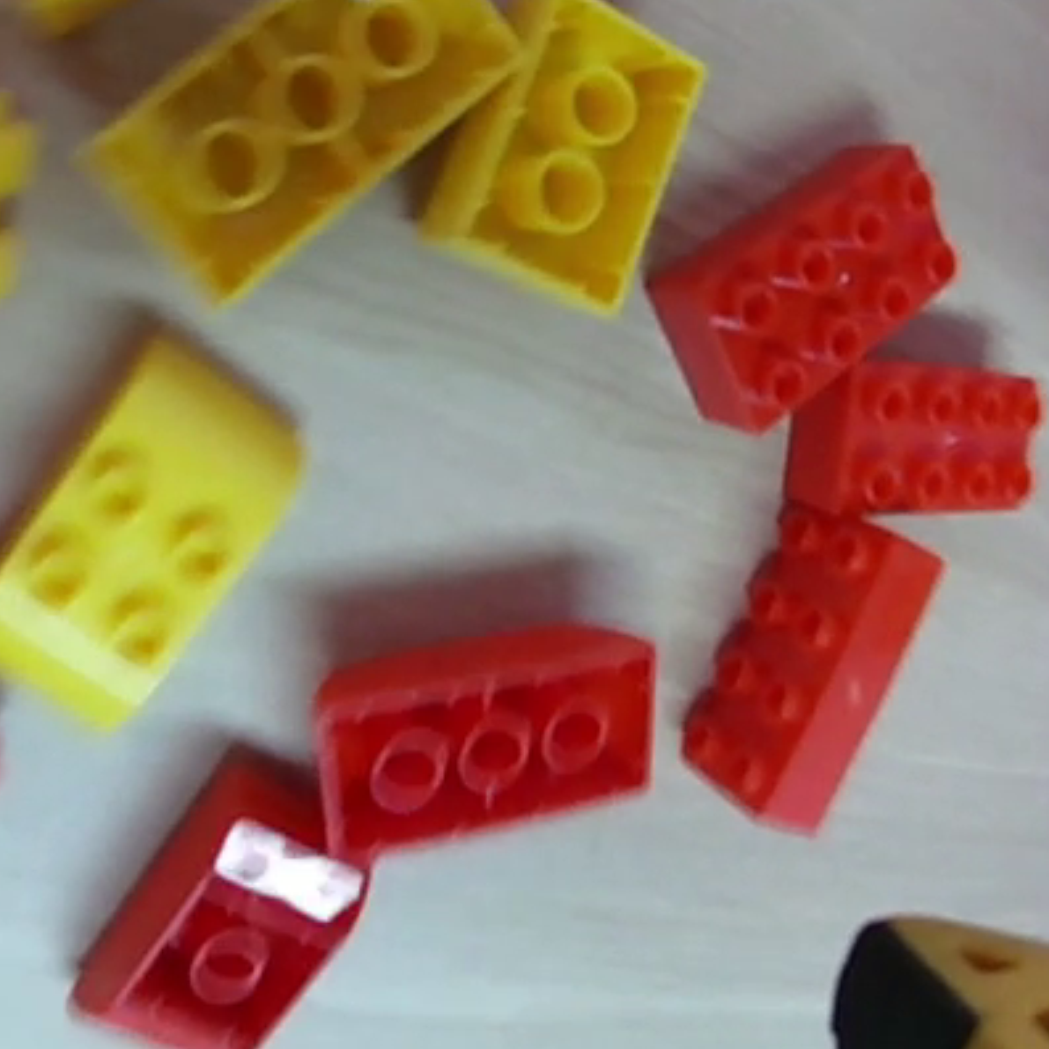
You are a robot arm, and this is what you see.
Which way must the red lego at pixel (x=825, y=270) move to reach the big yellow lego at pixel (x=178, y=484), left or right? Left
Given a maximum jaw aperture of 0.015 meters, is the big yellow lego at pixel (x=178, y=484) narrow enough to be grasped between the jaws? (Y/N) N
Direction in the image for moving the big yellow lego at pixel (x=178, y=484) to the red lego at pixel (x=825, y=270)? Answer up or down. Up
